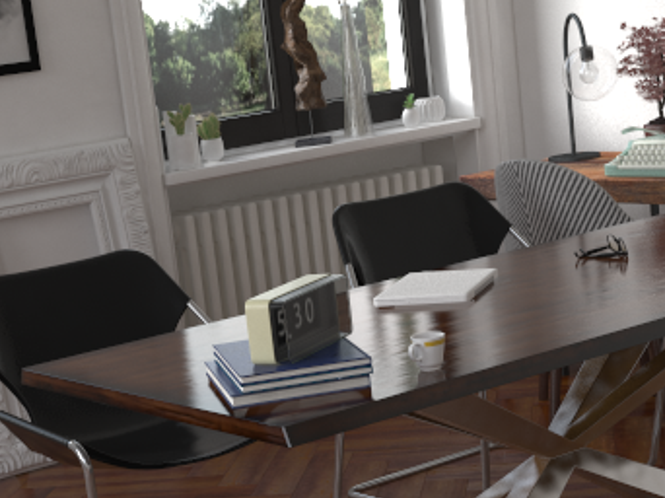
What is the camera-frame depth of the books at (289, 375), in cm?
334.6
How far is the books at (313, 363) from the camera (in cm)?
334.2
